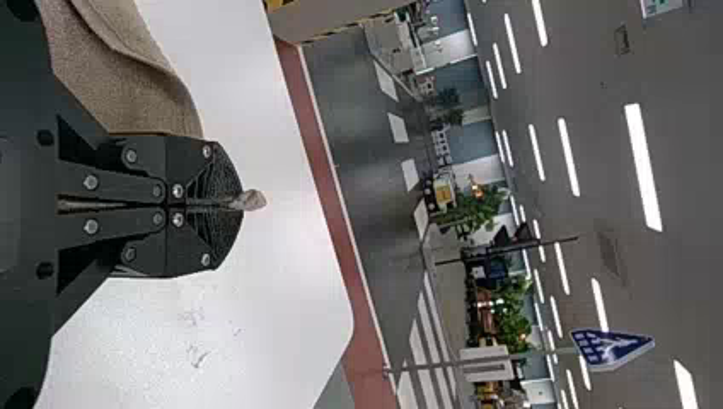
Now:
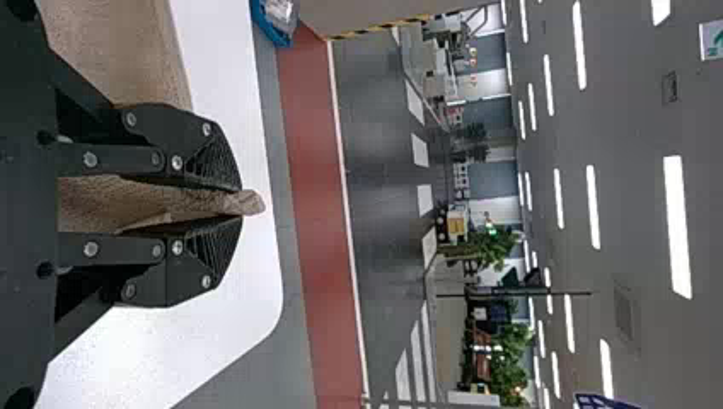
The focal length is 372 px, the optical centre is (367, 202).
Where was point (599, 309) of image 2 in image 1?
[586, 251]
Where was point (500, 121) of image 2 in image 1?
[471, 83]
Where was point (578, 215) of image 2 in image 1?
[556, 166]
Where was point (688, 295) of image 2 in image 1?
[659, 228]
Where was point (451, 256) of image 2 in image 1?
[443, 224]
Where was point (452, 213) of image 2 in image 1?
[438, 183]
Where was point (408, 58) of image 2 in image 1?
[373, 40]
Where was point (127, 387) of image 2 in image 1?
[302, 379]
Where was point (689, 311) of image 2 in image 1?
[664, 243]
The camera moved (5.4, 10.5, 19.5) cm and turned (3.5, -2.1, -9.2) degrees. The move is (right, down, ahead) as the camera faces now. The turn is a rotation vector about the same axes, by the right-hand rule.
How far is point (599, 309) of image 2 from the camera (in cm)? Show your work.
Same point in image 1: (586, 251)
Lens distortion: small
Without the rotation = (586, 251) rotated by (-3.5, 2.1, 9.2) degrees = (595, 313)
Parallax in x = 595 - 599 = -4 px, too small to triangulate
Estimated depth ≈ 578.4 cm
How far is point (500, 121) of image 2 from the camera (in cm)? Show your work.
Same point in image 1: (471, 83)
Lens distortion: small
Without the rotation = (471, 83) rotated by (-3.5, 2.1, 9.2) degrees = (500, 125)
Parallax in y = 125 - 121 = 4 px, too small to triangulate
Estimated depth ≈ 1231.1 cm
